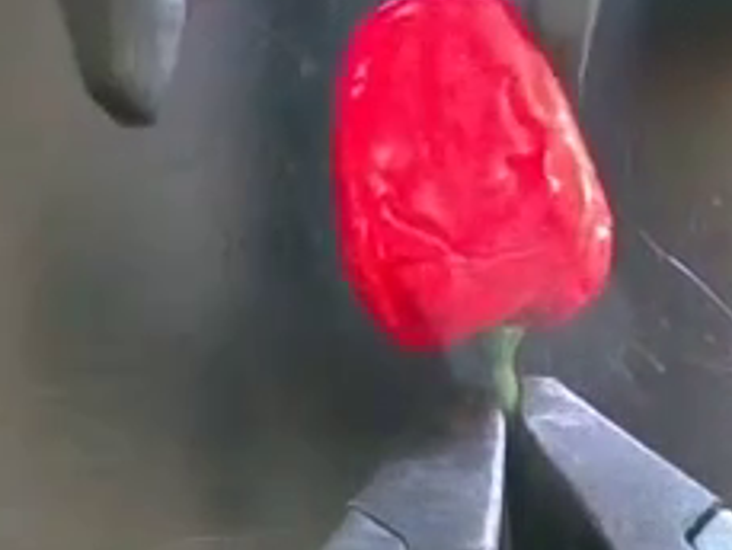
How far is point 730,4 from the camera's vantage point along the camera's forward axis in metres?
0.250

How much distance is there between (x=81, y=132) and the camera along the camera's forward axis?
0.222m

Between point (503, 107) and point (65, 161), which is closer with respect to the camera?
point (503, 107)

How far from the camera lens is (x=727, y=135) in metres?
0.227

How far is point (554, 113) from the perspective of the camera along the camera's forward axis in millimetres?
104

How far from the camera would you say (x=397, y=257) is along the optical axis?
4.14 inches

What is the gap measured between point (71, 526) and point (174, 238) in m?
0.059

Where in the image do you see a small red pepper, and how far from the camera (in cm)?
[474,161], 10.3 cm

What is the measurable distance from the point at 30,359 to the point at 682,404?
120 mm

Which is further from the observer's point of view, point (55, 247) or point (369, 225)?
point (55, 247)

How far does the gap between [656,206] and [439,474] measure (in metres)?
0.149

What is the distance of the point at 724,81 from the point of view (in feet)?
0.773

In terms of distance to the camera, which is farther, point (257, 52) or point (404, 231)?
point (257, 52)

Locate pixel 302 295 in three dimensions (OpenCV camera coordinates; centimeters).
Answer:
(-1.2, 0.4, 20.2)

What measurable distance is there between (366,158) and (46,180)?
12.6 centimetres

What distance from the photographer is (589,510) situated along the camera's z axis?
7.4 centimetres

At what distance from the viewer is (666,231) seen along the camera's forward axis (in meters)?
0.212

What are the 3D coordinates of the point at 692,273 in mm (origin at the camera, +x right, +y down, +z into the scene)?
(66, 0, 207)
